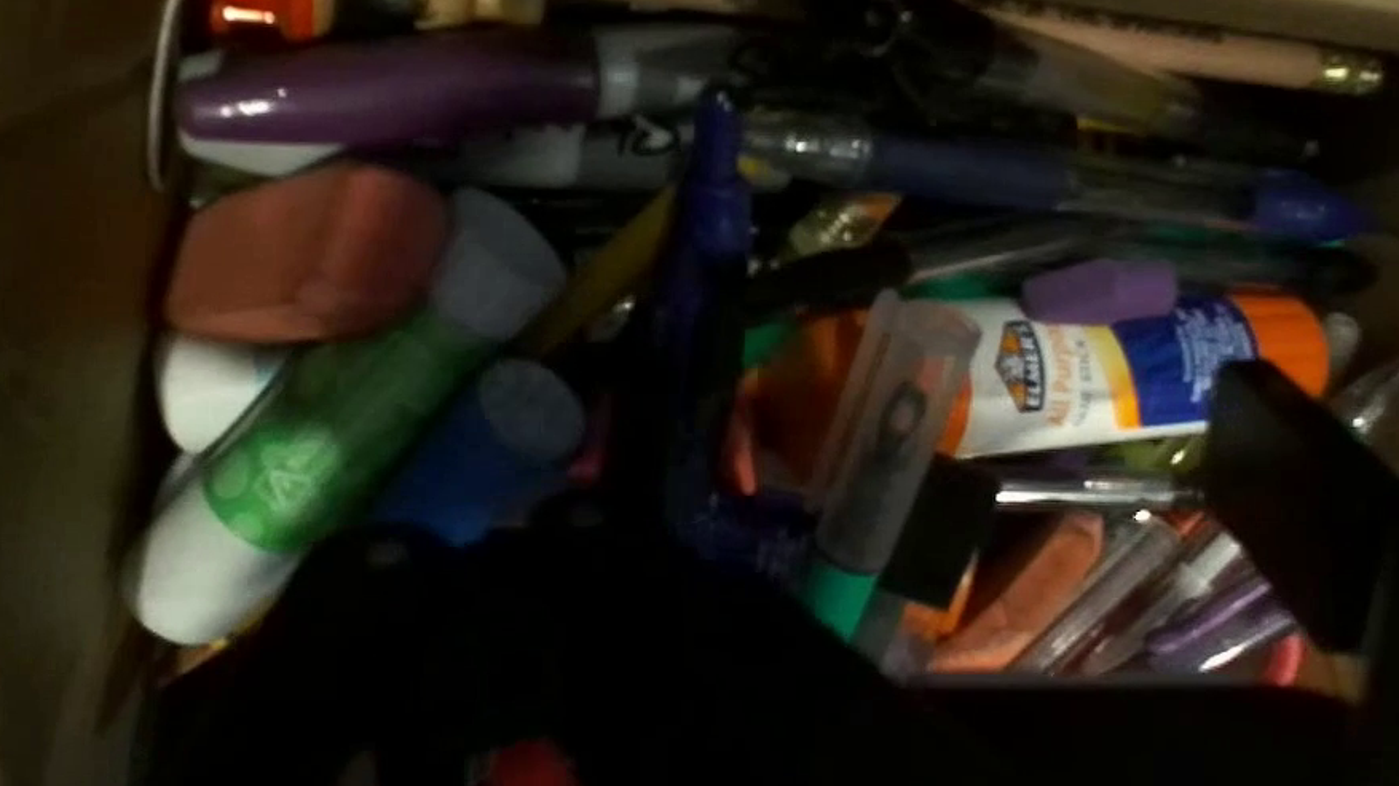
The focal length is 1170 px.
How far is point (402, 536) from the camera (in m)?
0.112
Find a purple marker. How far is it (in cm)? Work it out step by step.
Pixel: (425, 90)
Opposite edges: (177, 107), (726, 66)
Apparent size = sqrt((726 - 177)^2 + (107 - 66)^2) = 551 px
Real size ≈ 6.7 cm
Depth = focal length * real size / apparent size = 1170 * 6.7 / 551 = 14.2 cm
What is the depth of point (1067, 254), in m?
0.191
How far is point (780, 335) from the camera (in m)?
0.168
